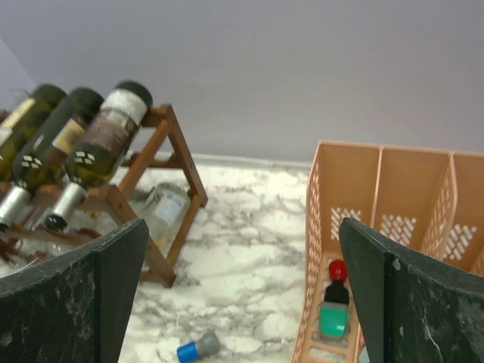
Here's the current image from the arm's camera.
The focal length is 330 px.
(1) Scanning sideways across the image, starting from which edge, right or left, would the peach organizer near (475, 208) turn up later?
Solution: Left
(2) If the robot shifts sideways to the camera's left, does it go toward or away from the wine rack near (106, 200)?
Solution: Toward
(3) If the camera pans left, does the wine rack near (106, 200) leave the frame earlier or later than whatever is at the centre right now?
Solution: Later
